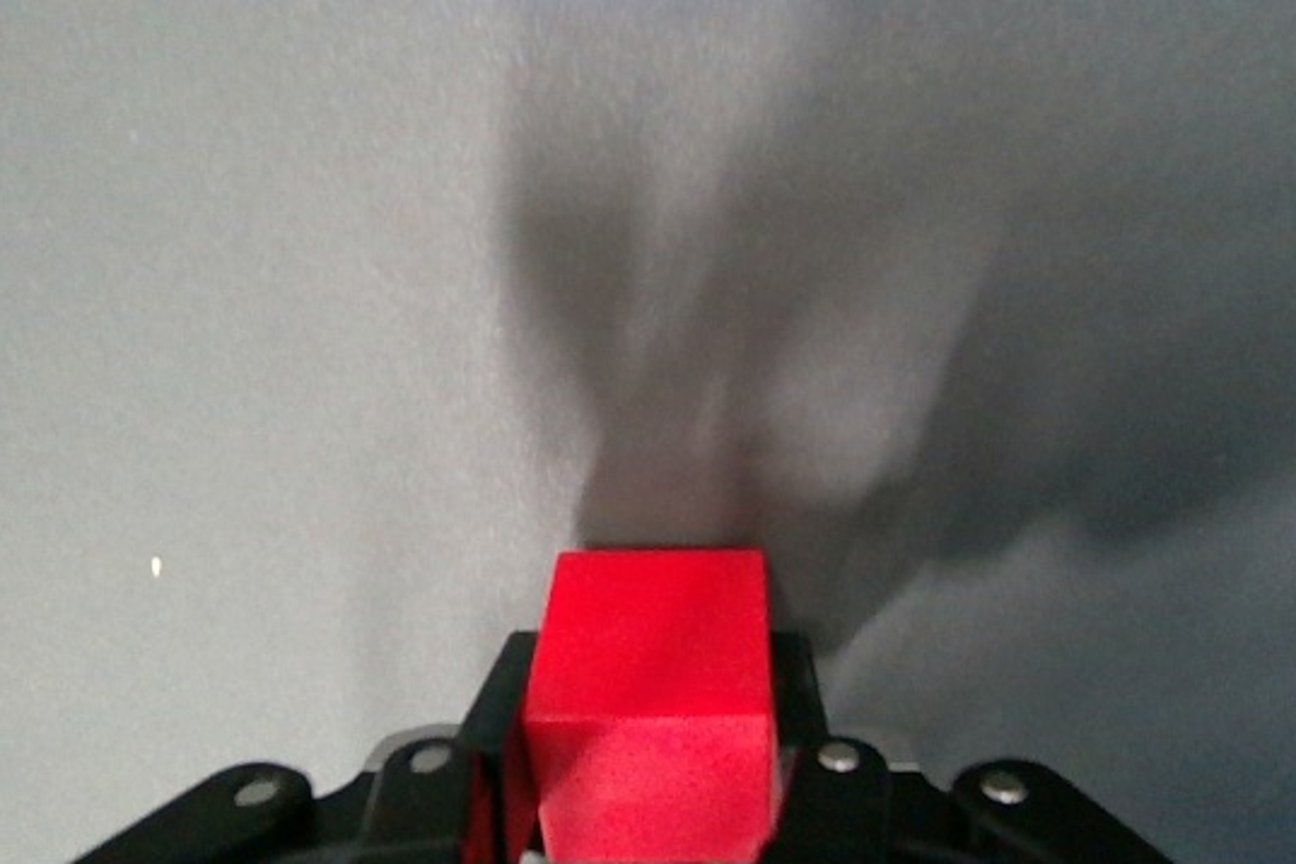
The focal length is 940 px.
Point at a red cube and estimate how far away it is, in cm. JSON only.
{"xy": [650, 701], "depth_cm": 12.8}
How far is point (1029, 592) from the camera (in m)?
0.157
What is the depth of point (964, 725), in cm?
17.3
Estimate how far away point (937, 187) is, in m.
0.126
